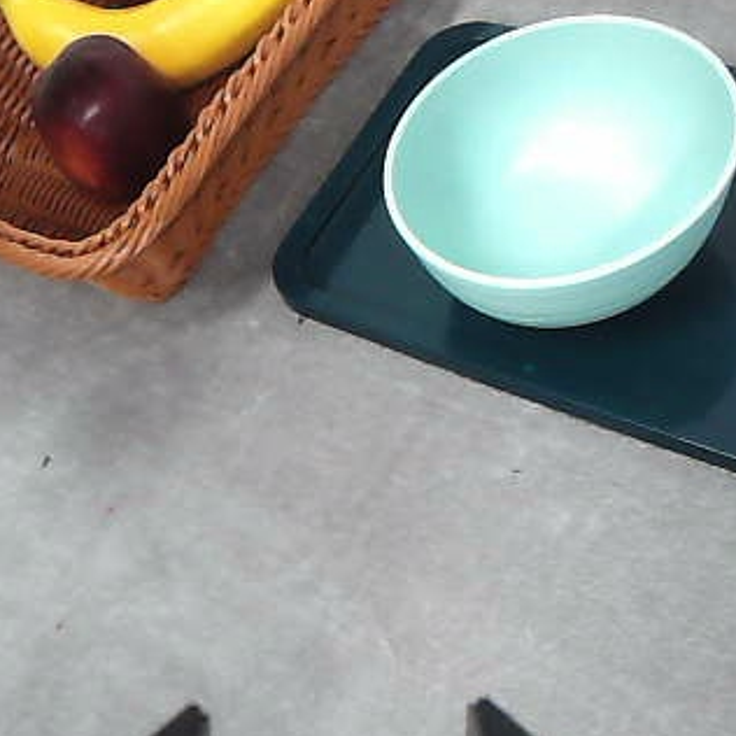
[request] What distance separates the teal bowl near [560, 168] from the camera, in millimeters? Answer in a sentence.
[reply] The distance between the lens and the teal bowl near [560, 168] is 409 millimeters.
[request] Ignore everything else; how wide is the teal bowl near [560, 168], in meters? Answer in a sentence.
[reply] The teal bowl near [560, 168] has a width of 0.121 meters.
